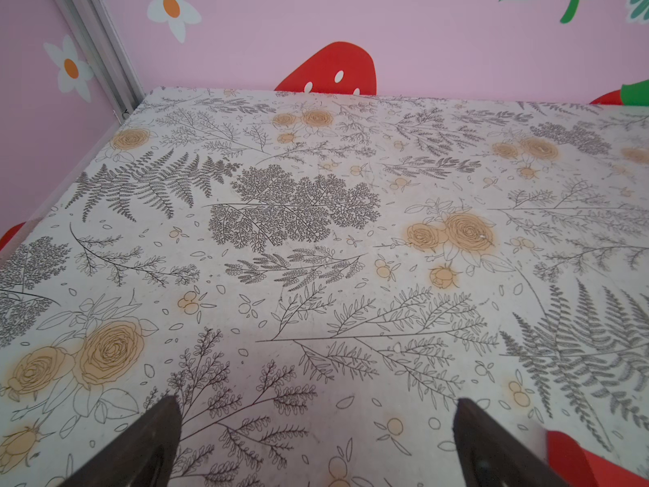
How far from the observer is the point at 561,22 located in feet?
1.01

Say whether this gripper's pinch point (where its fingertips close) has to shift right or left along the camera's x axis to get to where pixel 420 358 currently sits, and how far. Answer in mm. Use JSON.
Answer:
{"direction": "right", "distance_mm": 57}

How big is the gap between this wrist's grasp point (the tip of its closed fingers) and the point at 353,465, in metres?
0.06

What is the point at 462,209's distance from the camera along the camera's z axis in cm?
23.7

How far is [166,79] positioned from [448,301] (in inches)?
16.30

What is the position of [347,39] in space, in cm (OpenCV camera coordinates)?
(2.7, -22.1, 32.2)

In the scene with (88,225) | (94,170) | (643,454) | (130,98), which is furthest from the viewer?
(130,98)

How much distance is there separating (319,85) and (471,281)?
296 millimetres

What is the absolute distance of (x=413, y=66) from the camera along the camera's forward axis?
33.8 centimetres

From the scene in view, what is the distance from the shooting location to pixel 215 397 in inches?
5.76

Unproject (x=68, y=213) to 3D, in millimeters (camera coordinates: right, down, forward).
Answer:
(-217, -24, 231)

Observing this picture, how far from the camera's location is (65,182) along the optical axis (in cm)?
28.1

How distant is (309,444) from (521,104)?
17.01 inches

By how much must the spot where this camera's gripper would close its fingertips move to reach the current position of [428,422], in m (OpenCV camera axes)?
(0.055, 0.035, 0.046)

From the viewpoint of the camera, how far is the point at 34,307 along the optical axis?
7.04 inches

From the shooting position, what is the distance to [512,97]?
0.36 m

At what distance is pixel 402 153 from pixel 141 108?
12.42 inches

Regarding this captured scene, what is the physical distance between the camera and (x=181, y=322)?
17.3 centimetres

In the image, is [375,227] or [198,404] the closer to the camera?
[198,404]

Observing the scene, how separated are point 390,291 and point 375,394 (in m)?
0.06

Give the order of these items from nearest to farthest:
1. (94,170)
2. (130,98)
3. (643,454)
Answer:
(643,454) < (94,170) < (130,98)

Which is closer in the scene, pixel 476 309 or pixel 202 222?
pixel 476 309

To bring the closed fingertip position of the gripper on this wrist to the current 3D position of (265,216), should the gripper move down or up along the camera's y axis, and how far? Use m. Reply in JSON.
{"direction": "up", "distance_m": 0.074}

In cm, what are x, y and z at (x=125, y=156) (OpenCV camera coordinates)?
(-20.2, -8.3, 27.9)

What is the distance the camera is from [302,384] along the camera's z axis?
15.1cm

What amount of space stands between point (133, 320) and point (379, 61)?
0.36m

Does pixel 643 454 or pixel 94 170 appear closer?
pixel 643 454
